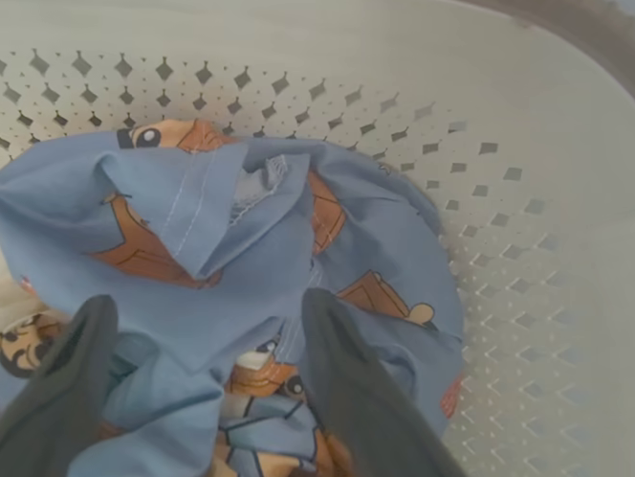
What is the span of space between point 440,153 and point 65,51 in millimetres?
108

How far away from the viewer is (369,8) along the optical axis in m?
0.108

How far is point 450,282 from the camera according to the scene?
0.170 metres

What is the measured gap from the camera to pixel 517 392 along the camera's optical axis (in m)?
0.160

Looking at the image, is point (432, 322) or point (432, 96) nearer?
point (432, 96)

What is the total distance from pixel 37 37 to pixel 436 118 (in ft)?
0.346

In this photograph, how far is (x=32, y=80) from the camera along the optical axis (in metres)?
0.112

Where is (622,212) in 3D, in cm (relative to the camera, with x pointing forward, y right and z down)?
(12.6, 7.1, -0.6)

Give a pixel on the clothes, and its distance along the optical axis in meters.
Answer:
(186,203), 0.130 meters

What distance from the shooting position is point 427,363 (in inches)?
6.41

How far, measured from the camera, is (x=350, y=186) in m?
0.157

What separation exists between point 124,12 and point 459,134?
0.307 ft

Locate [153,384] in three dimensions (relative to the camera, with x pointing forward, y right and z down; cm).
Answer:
(12.8, -4.6, 4.1)

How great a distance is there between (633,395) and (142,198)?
5.24 inches

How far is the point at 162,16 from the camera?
10.3cm

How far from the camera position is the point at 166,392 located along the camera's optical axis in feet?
0.420

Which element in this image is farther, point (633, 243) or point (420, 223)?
point (420, 223)

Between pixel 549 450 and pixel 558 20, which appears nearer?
pixel 558 20
